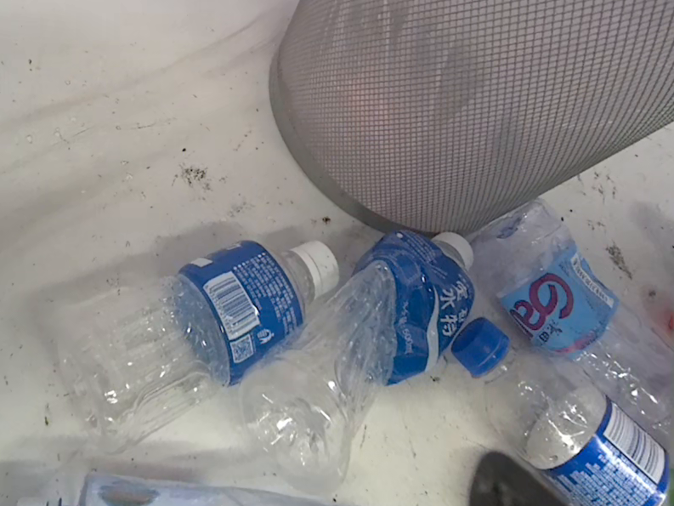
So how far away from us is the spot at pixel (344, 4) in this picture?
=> 355 millimetres
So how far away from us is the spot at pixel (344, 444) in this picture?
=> 367 millimetres
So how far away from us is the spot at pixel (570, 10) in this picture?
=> 289 millimetres
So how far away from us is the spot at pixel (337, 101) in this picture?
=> 395 millimetres
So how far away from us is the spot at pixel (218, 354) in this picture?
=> 302 millimetres
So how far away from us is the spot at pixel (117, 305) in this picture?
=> 327 millimetres
